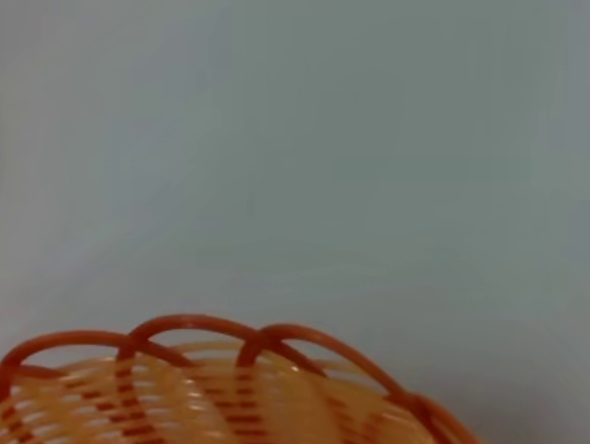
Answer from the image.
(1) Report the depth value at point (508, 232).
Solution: ~0.252 m
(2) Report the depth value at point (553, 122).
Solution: ~0.261 m
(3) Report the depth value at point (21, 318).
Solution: ~0.291 m
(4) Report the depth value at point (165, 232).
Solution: ~0.287 m
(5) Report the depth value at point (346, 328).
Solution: ~0.254 m
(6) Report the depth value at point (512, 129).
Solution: ~0.264 m
